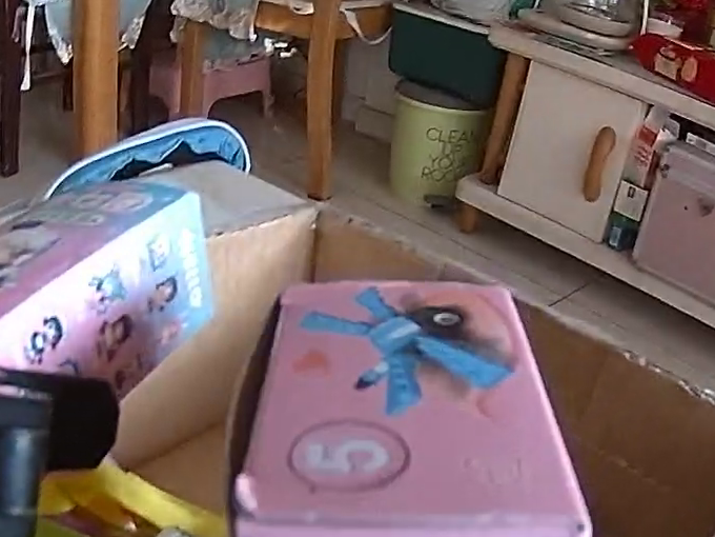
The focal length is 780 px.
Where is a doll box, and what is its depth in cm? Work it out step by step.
Position in the image: (410, 517)
Edges: (235, 526), (590, 526)
Size in the image = 590 - 235 = 355 px
True size: about 4.1 cm
Distance from the camera = focal length * true size / size in the image = 780 * 4.1 / 355 = 9.0 cm
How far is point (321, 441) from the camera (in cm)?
9.7
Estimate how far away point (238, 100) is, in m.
1.872
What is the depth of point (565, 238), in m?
1.356
